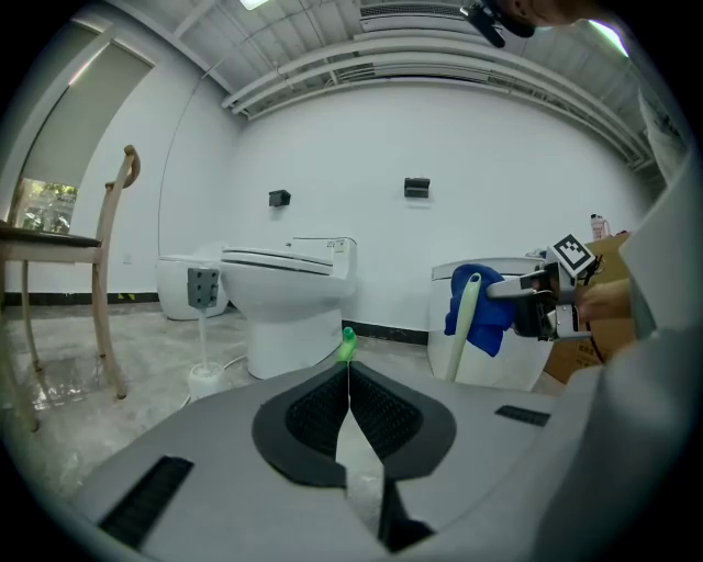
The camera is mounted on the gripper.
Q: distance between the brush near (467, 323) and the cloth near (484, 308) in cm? The actual distance between the brush near (467, 323) and the cloth near (484, 308) is close to 4 cm.
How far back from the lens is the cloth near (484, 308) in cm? The distance between the camera and the cloth near (484, 308) comes out to 23 cm.
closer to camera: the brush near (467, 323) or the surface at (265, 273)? Weighing the brush near (467, 323) against the surface at (265, 273) for camera distance, the nearer is the brush near (467, 323).
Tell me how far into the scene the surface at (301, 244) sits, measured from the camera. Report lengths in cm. The z-distance from the camera to the surface at (301, 244) is 93 cm.
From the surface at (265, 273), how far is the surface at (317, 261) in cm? Measured point to point, the surface at (265, 273) and the surface at (317, 261) are 19 cm apart.
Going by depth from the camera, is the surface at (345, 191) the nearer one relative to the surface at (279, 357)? nope
